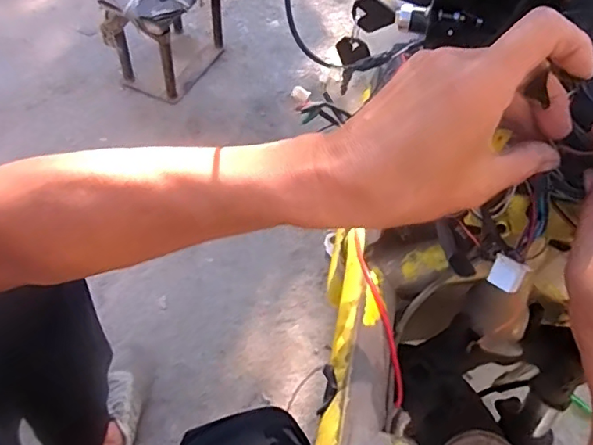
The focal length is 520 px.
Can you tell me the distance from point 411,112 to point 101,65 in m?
1.300

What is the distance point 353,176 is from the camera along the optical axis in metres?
0.264

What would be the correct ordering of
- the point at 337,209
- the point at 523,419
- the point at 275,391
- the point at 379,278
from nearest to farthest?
the point at 337,209, the point at 379,278, the point at 523,419, the point at 275,391

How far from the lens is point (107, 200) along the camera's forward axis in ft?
1.016

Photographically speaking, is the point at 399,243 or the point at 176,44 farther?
the point at 176,44

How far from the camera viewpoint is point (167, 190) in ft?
0.968

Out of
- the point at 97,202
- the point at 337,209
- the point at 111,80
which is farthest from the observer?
the point at 111,80

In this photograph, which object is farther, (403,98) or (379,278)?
(379,278)

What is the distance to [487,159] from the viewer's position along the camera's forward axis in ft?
0.845

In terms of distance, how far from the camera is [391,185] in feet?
0.852

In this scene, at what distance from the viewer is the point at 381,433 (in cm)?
36.1

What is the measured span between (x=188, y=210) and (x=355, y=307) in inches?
6.74

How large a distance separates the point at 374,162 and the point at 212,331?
798 millimetres

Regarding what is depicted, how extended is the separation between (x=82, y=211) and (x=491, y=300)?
0.320 meters

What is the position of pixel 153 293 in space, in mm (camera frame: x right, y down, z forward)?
(-271, 133, 1040)

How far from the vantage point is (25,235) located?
32.7cm

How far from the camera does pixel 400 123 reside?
25.3cm

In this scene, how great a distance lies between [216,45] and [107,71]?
0.933 feet

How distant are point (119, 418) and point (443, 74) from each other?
77.8cm

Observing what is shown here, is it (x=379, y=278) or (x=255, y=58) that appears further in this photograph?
(x=255, y=58)

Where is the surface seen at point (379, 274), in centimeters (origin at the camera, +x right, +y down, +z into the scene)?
(6.9, 4.2, 43.2)

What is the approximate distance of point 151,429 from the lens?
91.0cm

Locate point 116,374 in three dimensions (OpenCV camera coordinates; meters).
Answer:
(-0.294, 0.246, 0.910)
